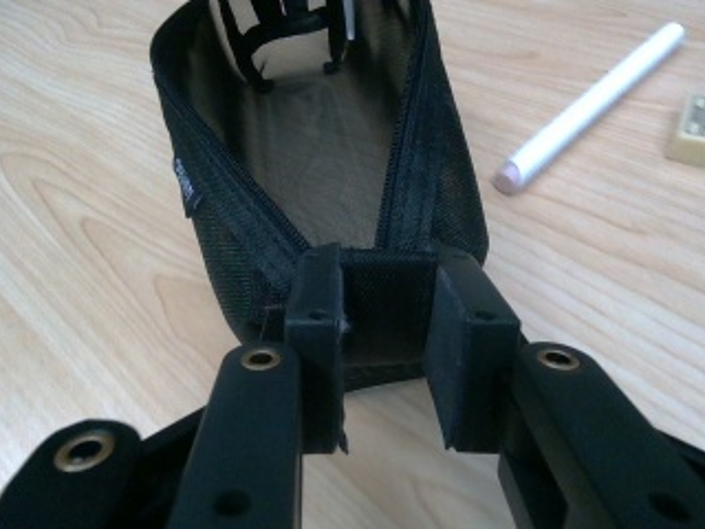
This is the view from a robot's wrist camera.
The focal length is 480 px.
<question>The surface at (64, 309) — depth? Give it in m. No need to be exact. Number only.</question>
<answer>0.19</answer>
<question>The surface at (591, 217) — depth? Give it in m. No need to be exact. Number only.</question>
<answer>0.19</answer>
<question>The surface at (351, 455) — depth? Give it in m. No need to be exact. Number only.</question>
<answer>0.15</answer>
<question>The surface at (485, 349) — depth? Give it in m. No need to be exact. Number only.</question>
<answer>0.08</answer>
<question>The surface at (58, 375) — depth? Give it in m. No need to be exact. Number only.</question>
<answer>0.17</answer>
